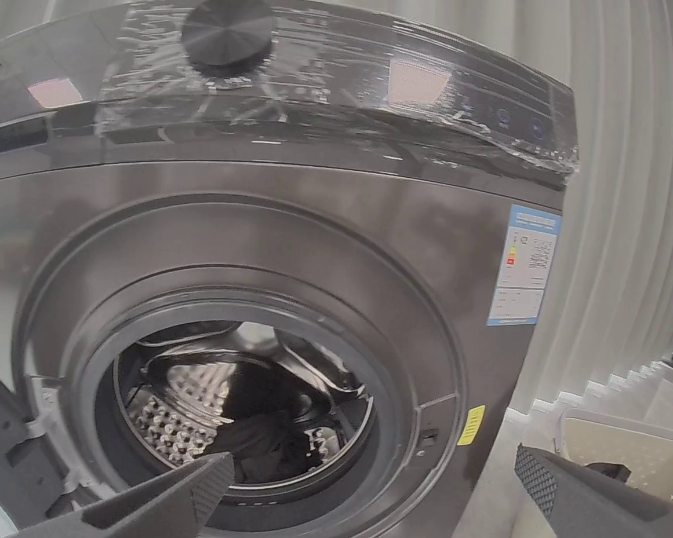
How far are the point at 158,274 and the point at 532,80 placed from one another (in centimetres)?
33.7

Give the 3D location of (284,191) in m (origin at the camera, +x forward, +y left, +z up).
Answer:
(0.199, 0.034, 0.052)

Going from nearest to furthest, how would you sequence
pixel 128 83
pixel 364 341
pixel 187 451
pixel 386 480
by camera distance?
pixel 128 83, pixel 364 341, pixel 386 480, pixel 187 451

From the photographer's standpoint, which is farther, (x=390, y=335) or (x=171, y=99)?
(x=390, y=335)

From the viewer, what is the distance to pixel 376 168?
0.661 ft

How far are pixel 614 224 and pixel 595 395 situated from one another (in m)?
0.833

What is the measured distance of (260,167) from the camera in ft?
0.627

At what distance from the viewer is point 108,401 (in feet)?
0.823

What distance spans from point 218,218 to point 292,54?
0.118 meters

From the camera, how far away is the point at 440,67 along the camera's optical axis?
19.0 centimetres

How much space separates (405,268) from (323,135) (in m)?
0.111

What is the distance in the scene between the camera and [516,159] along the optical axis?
208 mm

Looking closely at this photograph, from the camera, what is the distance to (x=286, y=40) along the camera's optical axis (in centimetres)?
17.2

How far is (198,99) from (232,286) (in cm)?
12.8

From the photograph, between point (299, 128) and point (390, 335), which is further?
point (390, 335)

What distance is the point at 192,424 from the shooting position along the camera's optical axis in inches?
20.32

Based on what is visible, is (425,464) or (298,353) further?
(298,353)

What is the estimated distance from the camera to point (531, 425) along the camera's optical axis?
886 millimetres

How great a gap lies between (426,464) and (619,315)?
4.484 ft

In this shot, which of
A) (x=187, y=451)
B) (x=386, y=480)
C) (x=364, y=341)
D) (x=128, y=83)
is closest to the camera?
(x=128, y=83)

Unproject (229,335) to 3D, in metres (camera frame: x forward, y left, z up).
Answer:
(0.525, 0.196, -0.116)

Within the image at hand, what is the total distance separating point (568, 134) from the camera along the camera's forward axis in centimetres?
21.2

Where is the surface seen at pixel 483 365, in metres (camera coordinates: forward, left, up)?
(0.260, -0.141, -0.091)
